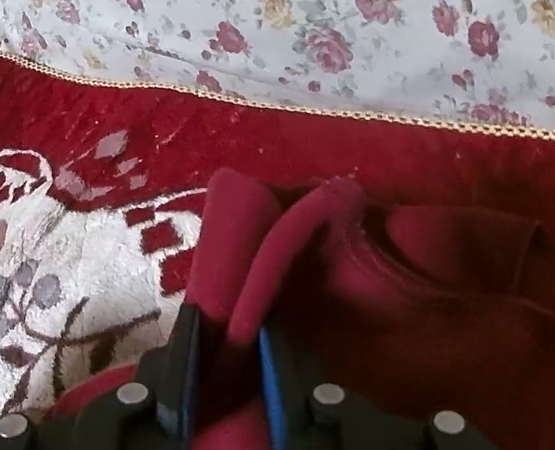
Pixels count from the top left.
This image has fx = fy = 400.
Query: Which has the lower depth value, the point at (533, 106) or the point at (148, 176)?
Result: The point at (533, 106).
Query: Is the point at (165, 20) set back farther from the camera than the point at (157, 82)? (Y/N)
Result: N.
Query: Tell me the distance between the camera and the point at (359, 34).
Result: 22 cm.
